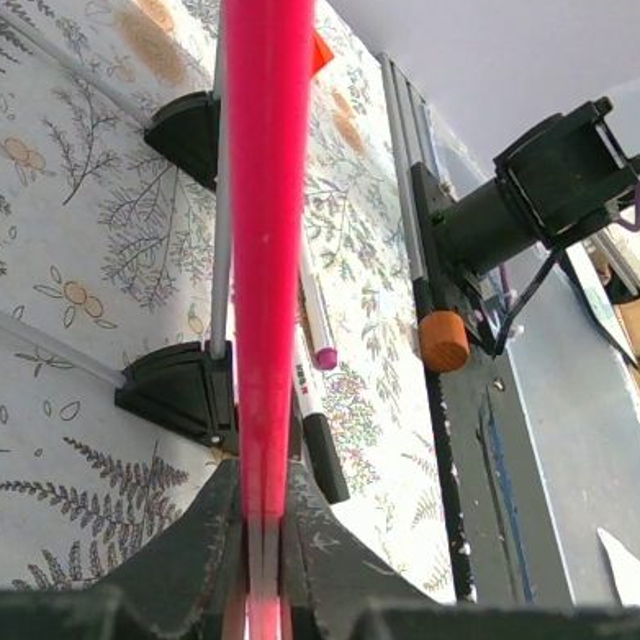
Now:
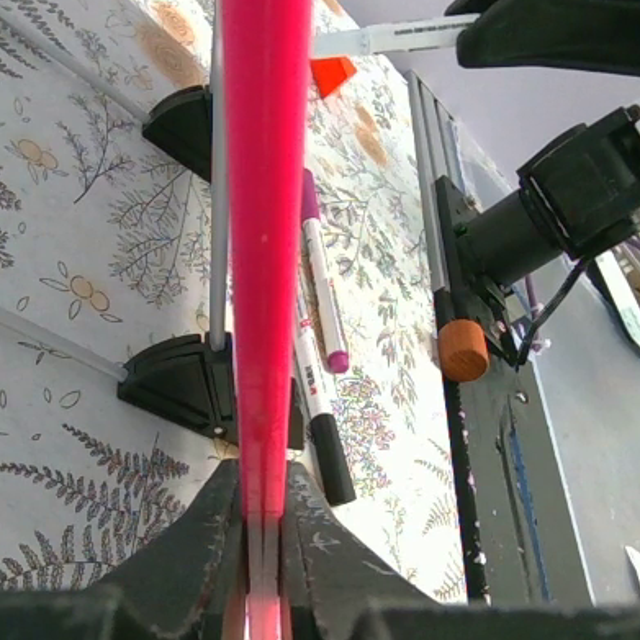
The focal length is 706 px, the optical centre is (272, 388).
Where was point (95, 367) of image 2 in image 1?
[93, 373]
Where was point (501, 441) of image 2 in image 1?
[481, 430]
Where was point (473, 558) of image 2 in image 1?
[458, 549]
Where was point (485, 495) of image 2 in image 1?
[467, 485]
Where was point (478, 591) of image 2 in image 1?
[464, 582]
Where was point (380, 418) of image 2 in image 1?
[367, 413]
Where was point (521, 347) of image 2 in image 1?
[498, 336]
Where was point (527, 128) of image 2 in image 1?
[499, 112]
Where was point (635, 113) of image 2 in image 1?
[604, 107]
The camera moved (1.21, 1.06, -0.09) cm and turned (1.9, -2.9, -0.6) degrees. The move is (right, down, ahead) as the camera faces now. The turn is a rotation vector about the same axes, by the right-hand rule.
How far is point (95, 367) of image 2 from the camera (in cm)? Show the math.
Match in image 1: (93, 373)
Lens distortion: small
Corrected for the turn = (93, 373) rotated by (-1.9, 2.9, 0.6) degrees = (131, 395)
Shift in x = 131 − 95 = 36 px
Pixels from centre = 131 − 272 = -141 px
Depth = (focal length × move right − pixels from centre × move ahead) / shift = (706 × 1.21 − (-141) × (-0.09)) / 36 = (854.26 − 12.69) / 36 = 841.57 / 36 = 23.4 cm
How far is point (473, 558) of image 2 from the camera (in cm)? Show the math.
Match in image 1: (458, 549)
Lens distortion: small
Corrected for the turn = (458, 549) rotated by (-1.9, 2.9, 0.6) degrees = (497, 579)
Shift in x = 497 − 473 = 24 px
Pixels from centre = 497 − 272 = 225 px
Depth = (focal length × move right − pixels from centre × move ahead) / shift = (706 × 1.21 − 225 × (-0.09)) / 24 = (854.26 − (-20.25)) / 24 = 874.51 / 24 = 36.4 cm
